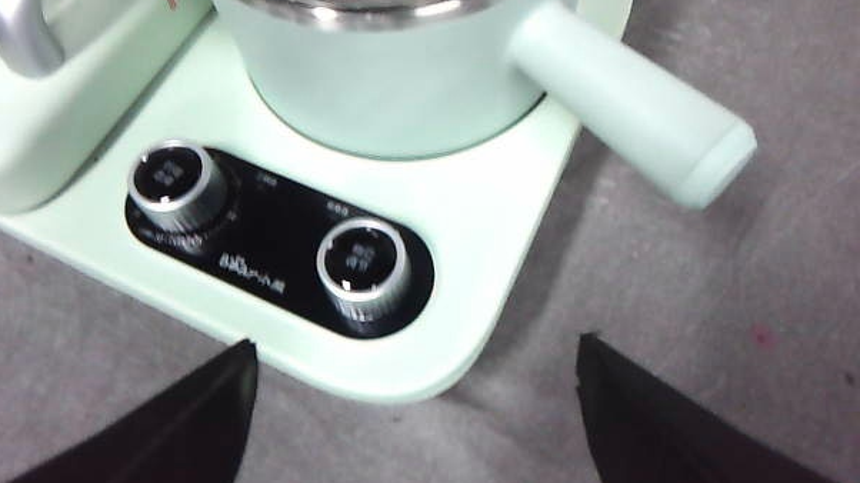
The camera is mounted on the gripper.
If a plan requires the handle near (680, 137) to be right of the gripper in the camera view, is that requirement met?
Answer: yes
If the robot kept only the left half of the image, would the handle still be visible?
Answer: no
